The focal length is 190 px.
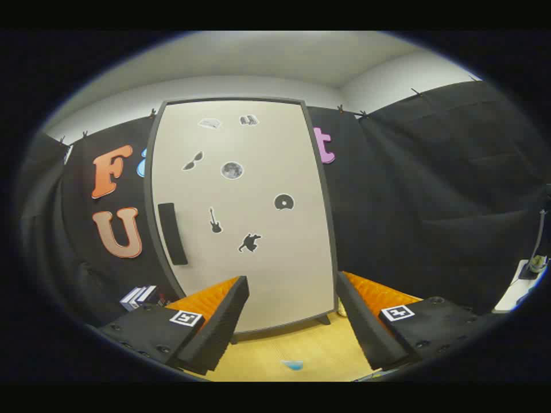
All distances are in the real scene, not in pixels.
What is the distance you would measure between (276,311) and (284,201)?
0.296 m

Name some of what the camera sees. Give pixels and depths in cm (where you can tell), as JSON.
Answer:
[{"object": "white ledge", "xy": [520, 287]}, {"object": "tall cabinet", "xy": [244, 212], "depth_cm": 37.2}, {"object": "wooden table", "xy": [313, 350]}, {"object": "dark vertical handle", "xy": [173, 233], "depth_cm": 29.5}]

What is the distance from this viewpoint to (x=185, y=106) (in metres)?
0.351

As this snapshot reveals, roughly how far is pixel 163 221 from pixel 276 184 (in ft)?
0.799

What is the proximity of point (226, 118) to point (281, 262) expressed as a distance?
1.289ft

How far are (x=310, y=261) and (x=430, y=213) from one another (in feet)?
3.210

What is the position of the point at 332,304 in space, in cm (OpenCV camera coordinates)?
(15.1, 30.4, 42.8)

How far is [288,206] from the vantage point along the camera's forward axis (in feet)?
1.329

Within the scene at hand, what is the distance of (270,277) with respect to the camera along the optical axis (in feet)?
1.238

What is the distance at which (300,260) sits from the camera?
0.403 m

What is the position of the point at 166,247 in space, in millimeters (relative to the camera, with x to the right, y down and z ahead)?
(-210, 86, 308)

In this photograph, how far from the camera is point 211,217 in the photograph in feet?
1.143

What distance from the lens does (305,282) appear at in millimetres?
404

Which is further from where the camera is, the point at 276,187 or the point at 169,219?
the point at 276,187

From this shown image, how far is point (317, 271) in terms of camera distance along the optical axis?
1.365 feet

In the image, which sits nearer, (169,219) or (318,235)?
(169,219)

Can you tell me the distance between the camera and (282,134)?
42.2 cm
